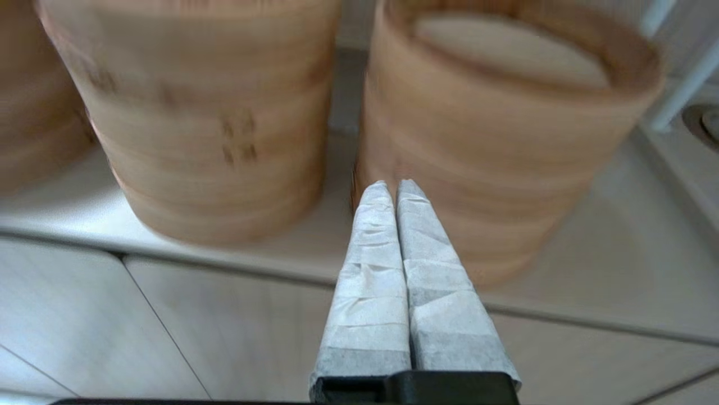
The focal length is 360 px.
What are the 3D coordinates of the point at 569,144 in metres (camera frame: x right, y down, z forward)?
(0.156, -0.045, 0.270)

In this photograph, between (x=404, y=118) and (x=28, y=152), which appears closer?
(x=404, y=118)

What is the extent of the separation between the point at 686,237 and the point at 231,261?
2.002 feet

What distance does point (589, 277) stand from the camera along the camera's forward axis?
441mm

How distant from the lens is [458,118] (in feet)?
0.88

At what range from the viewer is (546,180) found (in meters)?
0.29

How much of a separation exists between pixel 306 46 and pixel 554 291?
0.38 m

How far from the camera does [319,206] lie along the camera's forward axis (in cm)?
49.3

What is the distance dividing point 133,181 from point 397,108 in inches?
11.39

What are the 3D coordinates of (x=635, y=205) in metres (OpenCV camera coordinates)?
(0.405, 0.002, 0.533)

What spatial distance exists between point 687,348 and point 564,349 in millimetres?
136

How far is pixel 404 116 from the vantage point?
0.984 feet

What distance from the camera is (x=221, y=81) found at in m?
0.29

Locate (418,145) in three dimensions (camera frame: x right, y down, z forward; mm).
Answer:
(48, -49, 304)

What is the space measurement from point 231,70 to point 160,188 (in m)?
0.16

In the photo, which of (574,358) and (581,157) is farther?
(574,358)

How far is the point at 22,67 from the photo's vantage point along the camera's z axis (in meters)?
0.42

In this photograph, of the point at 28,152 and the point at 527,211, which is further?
the point at 28,152

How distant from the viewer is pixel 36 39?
16.75 inches

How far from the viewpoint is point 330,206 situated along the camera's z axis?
19.41 inches
